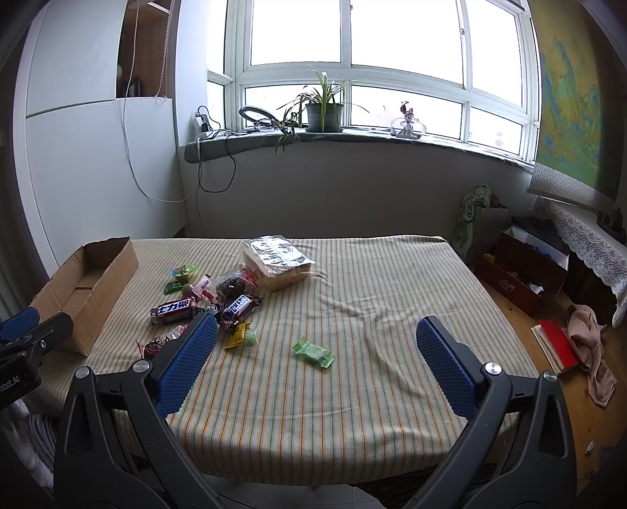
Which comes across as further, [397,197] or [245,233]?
[245,233]

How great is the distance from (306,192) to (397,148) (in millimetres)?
361

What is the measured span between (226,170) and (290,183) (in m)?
0.242

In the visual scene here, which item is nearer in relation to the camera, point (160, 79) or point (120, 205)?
point (120, 205)

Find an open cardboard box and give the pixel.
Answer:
(84, 288)

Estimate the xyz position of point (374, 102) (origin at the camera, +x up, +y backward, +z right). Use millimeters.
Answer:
(935, -1326, 387)

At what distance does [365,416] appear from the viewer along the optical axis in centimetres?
18.9

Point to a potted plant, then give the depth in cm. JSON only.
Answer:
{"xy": [323, 114], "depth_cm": 72.8}

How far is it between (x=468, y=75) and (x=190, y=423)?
208.3cm

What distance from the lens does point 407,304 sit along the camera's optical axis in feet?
1.083

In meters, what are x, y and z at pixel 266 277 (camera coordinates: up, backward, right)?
(-0.043, -0.343, -0.069)

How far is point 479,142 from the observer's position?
138.2 centimetres

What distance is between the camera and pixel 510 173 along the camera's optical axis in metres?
0.759

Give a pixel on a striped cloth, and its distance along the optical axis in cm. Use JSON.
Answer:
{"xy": [372, 298], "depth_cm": 34.6}

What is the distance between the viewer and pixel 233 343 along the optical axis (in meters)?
0.258

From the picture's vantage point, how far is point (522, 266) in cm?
61.2

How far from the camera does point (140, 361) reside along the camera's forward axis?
6.2 cm

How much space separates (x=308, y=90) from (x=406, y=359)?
61.22 inches

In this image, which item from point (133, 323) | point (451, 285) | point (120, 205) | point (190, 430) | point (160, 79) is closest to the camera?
point (190, 430)

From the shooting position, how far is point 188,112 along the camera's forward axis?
78.0 cm
